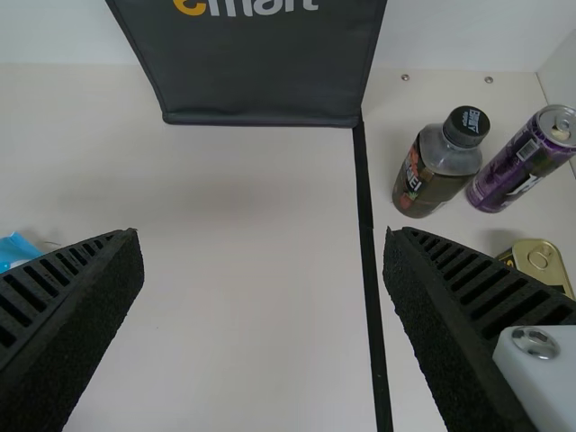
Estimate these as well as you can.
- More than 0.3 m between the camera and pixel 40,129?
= yes
